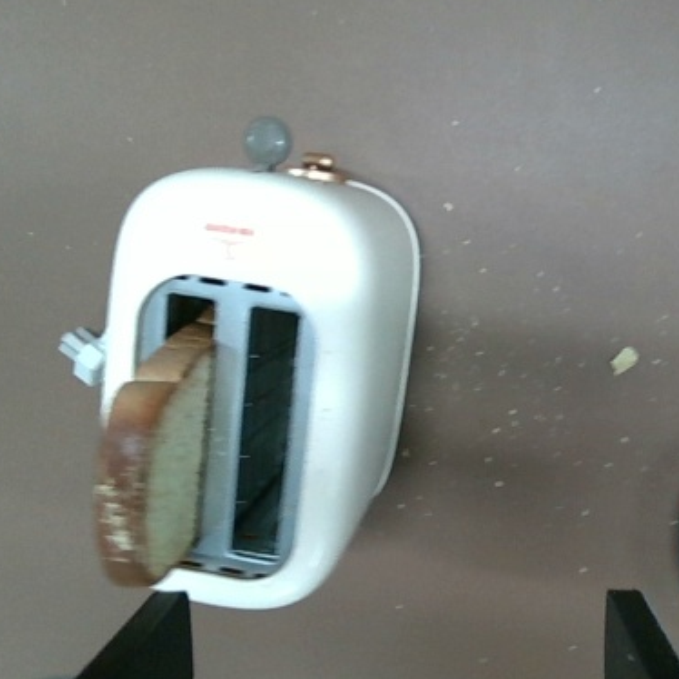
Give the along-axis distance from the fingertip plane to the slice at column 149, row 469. 12.1 cm
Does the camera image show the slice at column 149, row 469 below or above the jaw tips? Above
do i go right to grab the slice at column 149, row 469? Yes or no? No
